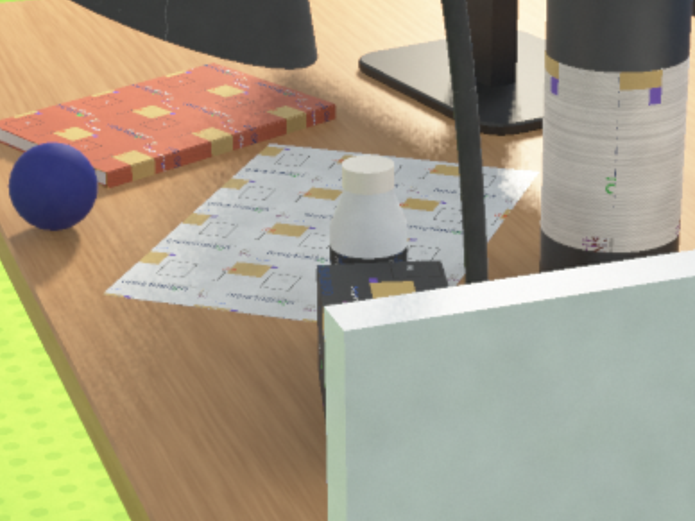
the ball at (x=52, y=187) ↔ point (x=61, y=88) distance ... 0.34 metres
the book at (x=167, y=120) depth estimate ... 1.58 metres
range to point (x=15, y=145) ... 1.57 metres
